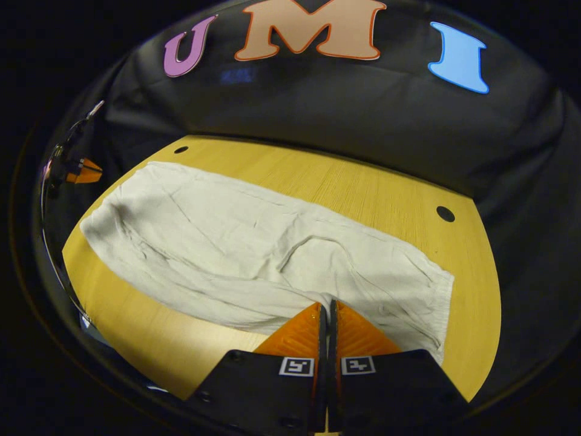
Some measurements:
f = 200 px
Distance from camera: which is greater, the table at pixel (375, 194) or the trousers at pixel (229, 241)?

The table, it's more distant.

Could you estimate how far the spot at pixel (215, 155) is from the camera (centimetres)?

Maybe 55.3 centimetres.

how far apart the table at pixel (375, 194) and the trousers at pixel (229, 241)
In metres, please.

Roughly 0.330 metres.

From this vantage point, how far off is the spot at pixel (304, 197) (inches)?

The spot at pixel (304, 197) sits about 15.8 inches away.

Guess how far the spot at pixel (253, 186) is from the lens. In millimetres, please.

The camera is 423 millimetres from the spot at pixel (253, 186).

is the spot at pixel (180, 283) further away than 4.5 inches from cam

Yes.

